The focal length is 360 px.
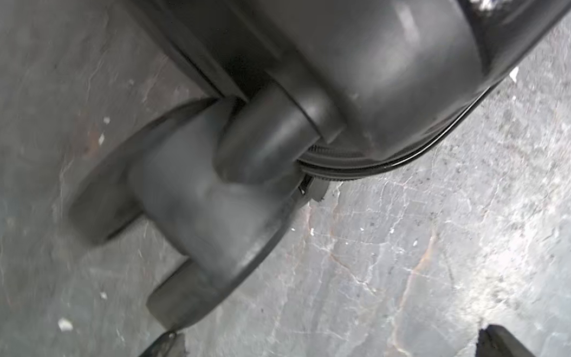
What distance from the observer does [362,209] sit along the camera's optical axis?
26.8 centimetres

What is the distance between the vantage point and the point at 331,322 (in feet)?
0.885

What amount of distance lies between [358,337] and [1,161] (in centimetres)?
30.2

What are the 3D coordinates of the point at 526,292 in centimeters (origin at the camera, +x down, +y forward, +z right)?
(7.7, 24.8, 17.4)

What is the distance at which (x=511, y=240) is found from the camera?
25.0 cm

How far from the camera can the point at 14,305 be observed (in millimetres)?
308

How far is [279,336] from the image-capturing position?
275 mm

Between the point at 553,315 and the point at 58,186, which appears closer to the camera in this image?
the point at 553,315

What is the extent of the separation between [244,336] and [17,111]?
0.243 m

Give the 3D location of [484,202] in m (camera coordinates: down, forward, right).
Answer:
(0.017, 0.254, 0.148)

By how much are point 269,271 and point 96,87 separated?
0.631 ft

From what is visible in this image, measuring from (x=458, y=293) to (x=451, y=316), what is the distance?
0.052 ft

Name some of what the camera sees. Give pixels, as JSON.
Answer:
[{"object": "caster wheel", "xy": [196, 219]}]

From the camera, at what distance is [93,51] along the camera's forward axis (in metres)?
0.308

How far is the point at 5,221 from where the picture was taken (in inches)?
12.30

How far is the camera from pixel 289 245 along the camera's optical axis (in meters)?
0.276

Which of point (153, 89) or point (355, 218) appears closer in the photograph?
point (355, 218)
